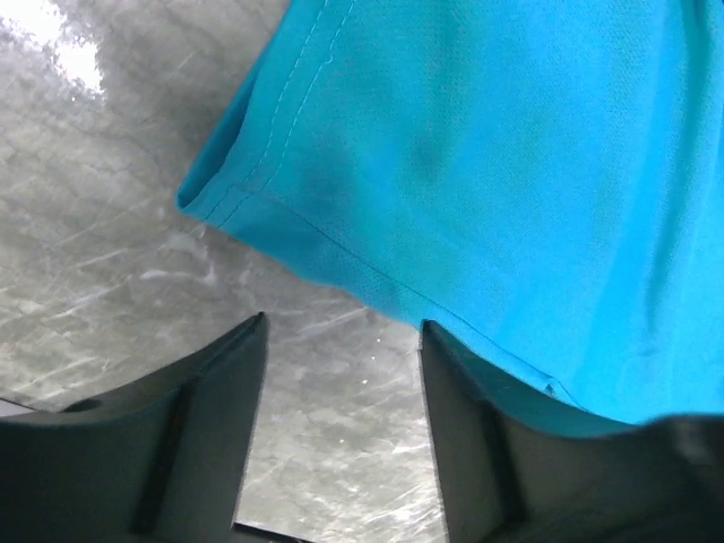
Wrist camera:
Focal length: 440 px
In this image, the depth of the surface at x=493, y=462 is roughly 6.7cm.
Between the surface at x=389, y=423 and the surface at x=381, y=526, the greater distance from the camera belongs to the surface at x=381, y=526.
From the viewpoint of this photo, the surface at x=34, y=277 is 13.9cm away.
